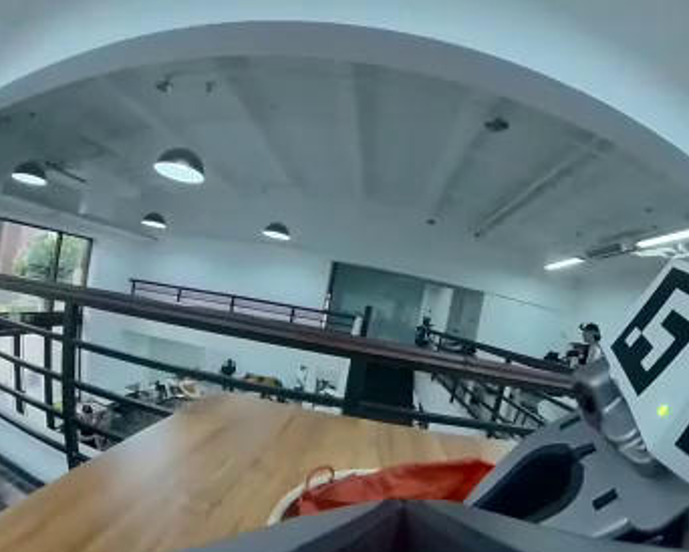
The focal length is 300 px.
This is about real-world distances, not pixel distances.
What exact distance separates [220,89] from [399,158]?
2684mm

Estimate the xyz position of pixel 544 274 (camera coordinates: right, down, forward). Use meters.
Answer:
(4.657, -0.209, 6.289)

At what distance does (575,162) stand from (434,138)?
1.85 meters

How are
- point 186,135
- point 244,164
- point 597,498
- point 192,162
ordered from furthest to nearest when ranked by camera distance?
point 244,164, point 186,135, point 192,162, point 597,498

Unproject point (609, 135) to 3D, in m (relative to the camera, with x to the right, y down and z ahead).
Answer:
(1.201, -0.750, 1.119)

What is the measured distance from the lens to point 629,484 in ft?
0.24

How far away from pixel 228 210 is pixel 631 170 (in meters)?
7.34

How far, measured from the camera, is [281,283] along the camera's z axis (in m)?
6.98

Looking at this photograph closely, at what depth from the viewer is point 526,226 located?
5.39 meters

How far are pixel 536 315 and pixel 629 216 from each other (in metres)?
3.31

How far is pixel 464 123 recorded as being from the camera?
352.4 cm

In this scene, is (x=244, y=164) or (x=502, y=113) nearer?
(x=502, y=113)

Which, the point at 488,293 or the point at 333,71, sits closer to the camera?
the point at 333,71

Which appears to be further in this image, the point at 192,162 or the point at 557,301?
the point at 557,301

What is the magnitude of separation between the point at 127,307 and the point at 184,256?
268.00 inches

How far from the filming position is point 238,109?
160.97 inches

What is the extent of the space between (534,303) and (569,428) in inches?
295.71

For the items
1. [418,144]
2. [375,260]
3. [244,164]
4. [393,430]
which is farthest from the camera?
[375,260]

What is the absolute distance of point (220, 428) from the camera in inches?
25.87

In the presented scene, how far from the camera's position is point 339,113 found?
13.228 feet

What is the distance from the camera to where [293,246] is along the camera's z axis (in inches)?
274.64

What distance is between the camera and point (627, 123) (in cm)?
99.4

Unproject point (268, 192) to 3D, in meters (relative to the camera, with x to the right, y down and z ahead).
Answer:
(-1.685, -1.881, 6.966)
